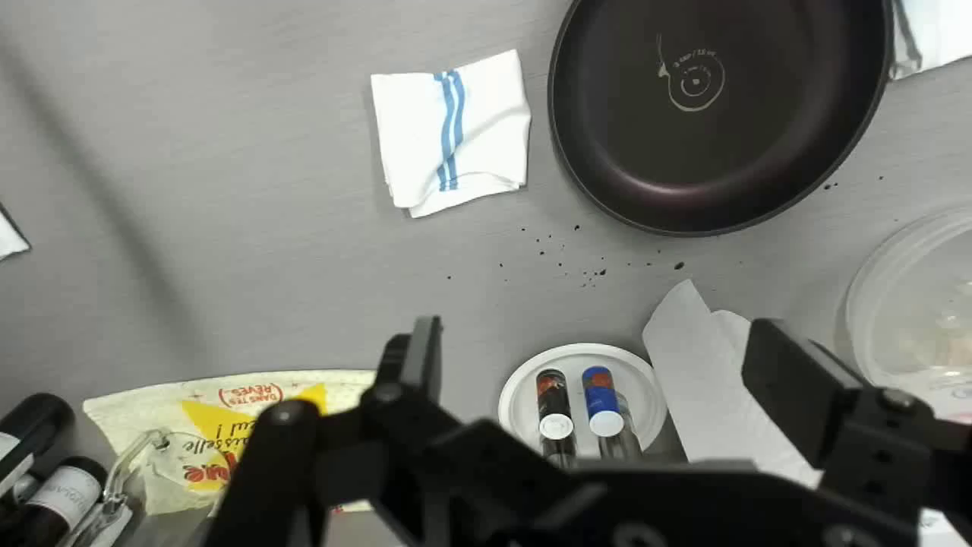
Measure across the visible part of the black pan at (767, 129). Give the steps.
Physical size ≈ 30.3 cm
Opposite edges: (550, 118), (872, 118)
Size in pixels = 872 - 550 = 322 px
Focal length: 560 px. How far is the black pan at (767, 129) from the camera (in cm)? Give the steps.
Depth = focal length * physical size / size in pixels = 560 * 30.3 / 322 = 52.7 cm
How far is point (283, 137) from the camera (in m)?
0.63
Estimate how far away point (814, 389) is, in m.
0.13
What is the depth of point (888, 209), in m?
0.62
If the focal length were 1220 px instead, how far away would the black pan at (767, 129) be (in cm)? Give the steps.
Depth = focal length * physical size / size in pixels = 1220 * 30.3 / 322 = 114.8 cm
